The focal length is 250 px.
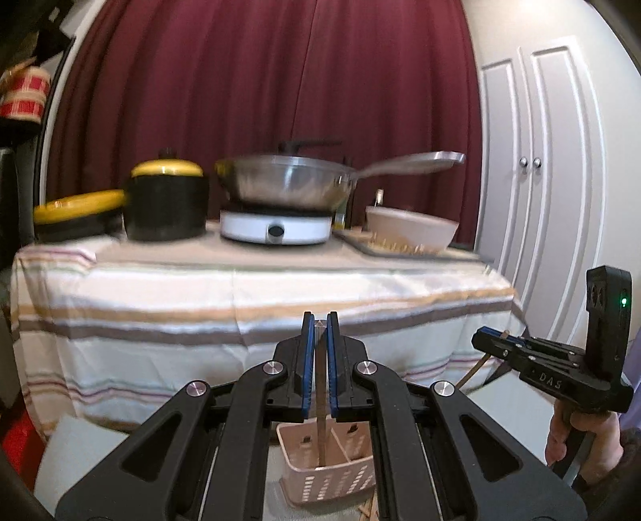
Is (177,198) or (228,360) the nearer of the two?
(228,360)

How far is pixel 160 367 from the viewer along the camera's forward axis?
0.318 m

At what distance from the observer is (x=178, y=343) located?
31.5 centimetres

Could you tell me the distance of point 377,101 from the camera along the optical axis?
31.52 inches

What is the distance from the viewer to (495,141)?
2.670ft

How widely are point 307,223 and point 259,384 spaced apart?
40.7cm

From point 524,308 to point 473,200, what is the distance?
483 mm

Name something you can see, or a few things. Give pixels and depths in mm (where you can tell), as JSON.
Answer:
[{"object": "yellow lid", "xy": [167, 168], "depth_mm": 399}, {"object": "striped cloth", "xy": [240, 304], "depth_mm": 342}, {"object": "dark red curtain", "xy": [280, 80], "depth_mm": 711}, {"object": "pale bowl", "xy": [412, 232], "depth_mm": 477}, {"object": "pink slotted basket", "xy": [329, 477]}, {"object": "steel pan", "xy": [289, 184], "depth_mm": 414}]

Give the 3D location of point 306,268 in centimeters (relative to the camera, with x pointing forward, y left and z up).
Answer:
(42.8, 2.5, -1.5)

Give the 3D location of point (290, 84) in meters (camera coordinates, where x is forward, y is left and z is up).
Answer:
(0.703, 0.106, 0.608)

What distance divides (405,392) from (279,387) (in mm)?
40

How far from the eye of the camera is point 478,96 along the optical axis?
2.395 ft

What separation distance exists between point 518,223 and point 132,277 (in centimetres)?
119.6

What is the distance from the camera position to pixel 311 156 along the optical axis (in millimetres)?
791

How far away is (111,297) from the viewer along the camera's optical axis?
28.1cm

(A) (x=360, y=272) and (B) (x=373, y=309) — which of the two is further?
(A) (x=360, y=272)

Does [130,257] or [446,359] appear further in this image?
[446,359]

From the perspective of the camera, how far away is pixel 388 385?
0.069 m
